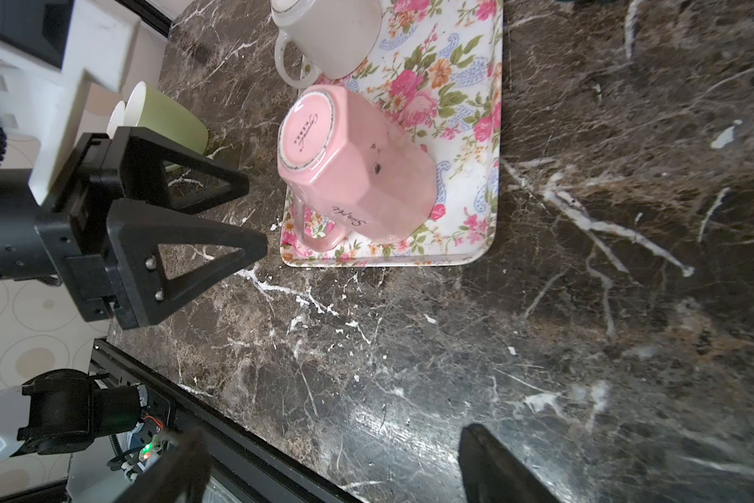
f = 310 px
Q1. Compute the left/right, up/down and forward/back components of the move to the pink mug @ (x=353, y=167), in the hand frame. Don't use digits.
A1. Right by one centimetre / up by five centimetres / forward by twelve centimetres.

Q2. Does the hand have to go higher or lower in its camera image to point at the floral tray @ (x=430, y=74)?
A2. Up.

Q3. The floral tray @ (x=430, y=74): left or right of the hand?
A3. Right.

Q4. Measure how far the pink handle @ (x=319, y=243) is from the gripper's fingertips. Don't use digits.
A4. Twenty-four centimetres.

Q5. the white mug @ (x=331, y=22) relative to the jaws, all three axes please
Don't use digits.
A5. Left by zero centimetres / up by fifteen centimetres / forward by twenty-nine centimetres.

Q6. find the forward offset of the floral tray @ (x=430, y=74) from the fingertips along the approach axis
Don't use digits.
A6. Twenty-five centimetres.

